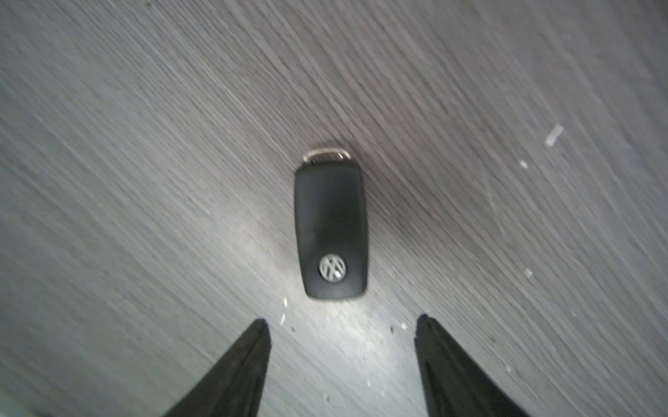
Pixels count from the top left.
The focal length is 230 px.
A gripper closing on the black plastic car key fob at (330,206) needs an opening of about 1.3 inches.
